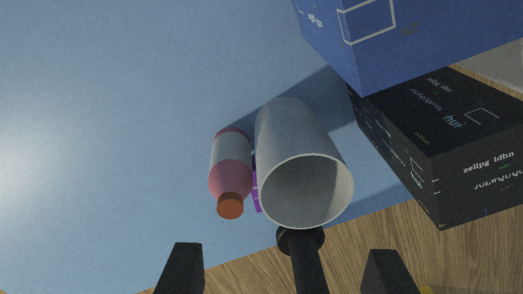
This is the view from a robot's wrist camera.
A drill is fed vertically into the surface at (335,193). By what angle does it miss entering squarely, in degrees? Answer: 90°
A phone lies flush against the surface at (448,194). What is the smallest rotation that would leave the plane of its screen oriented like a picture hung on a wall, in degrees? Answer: 90°
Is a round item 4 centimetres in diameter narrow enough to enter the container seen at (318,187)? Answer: yes
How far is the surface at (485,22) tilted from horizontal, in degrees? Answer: 0°
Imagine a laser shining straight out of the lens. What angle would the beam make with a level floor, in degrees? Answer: 59°
